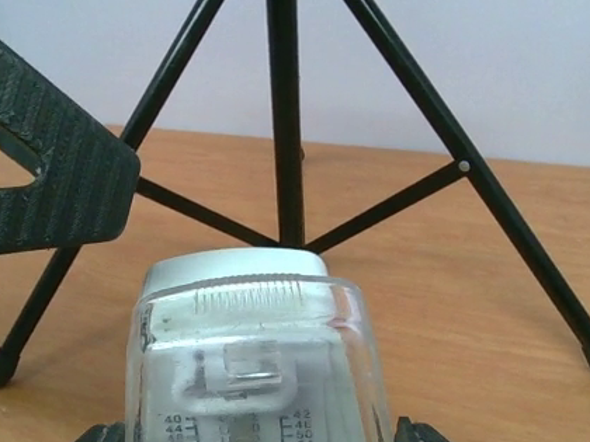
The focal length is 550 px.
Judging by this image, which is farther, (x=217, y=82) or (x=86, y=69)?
(x=86, y=69)

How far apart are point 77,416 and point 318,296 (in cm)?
27.8

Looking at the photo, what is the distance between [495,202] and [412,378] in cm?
11.8

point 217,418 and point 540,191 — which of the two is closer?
point 217,418

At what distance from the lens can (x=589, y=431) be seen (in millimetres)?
307

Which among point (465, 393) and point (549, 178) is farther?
point (549, 178)

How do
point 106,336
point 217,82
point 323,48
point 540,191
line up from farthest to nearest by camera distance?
1. point 217,82
2. point 323,48
3. point 540,191
4. point 106,336

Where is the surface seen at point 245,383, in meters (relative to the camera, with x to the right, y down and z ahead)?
(-0.009, 0.028, 0.094)

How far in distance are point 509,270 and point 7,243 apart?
16.57 inches

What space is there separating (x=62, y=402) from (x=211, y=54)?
0.464 metres

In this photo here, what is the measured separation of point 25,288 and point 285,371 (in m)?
0.408

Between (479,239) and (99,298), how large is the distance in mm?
321

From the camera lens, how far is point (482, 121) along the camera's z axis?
610 mm

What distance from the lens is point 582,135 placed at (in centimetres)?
58.6

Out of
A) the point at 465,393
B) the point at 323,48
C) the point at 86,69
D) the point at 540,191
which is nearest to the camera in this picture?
the point at 465,393

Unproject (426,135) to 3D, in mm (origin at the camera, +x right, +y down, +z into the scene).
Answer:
(145, -94, 637)

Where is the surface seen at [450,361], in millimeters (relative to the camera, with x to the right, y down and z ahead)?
(99, 91, 357)

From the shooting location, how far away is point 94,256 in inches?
18.74

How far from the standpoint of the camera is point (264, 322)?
96 millimetres

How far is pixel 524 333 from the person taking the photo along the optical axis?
0.378 meters

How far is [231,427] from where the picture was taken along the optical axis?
9.4cm

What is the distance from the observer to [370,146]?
2.182 feet

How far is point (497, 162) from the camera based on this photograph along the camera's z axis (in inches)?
24.24
